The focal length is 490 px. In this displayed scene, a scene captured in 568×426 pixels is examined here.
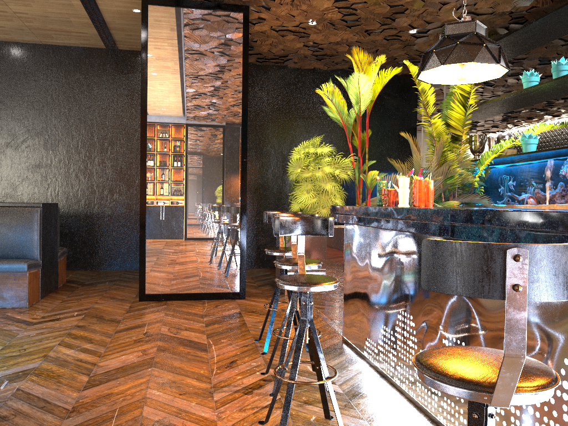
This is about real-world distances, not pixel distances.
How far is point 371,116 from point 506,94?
3695 millimetres

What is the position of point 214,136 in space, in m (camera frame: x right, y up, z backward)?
(-0.83, 0.92, -5.91)

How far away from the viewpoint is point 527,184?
624cm

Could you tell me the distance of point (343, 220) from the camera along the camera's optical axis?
3.92m

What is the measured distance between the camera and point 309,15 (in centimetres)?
640

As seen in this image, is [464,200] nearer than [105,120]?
Yes

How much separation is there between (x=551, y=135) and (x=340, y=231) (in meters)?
10.4

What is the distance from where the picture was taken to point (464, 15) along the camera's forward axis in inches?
131

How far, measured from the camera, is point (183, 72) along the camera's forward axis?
5.82 m

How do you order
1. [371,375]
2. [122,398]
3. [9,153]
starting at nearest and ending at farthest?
[122,398], [371,375], [9,153]

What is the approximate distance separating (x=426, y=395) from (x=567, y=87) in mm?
4898

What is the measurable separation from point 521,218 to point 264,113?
7.29 metres

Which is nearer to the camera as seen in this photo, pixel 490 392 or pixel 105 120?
pixel 490 392

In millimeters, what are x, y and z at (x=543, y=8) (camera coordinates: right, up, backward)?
(3208, 2536, -6086)

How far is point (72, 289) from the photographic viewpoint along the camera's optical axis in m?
6.46

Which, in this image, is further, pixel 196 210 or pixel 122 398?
pixel 196 210

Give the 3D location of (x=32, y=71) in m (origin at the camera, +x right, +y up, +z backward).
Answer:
(-4.11, 2.31, -8.03)

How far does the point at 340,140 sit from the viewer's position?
905 cm

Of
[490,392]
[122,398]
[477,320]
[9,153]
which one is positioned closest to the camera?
[490,392]

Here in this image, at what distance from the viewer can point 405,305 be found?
304 centimetres

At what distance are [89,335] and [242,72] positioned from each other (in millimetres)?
3427

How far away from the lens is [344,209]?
3891mm

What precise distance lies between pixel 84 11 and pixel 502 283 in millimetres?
7127
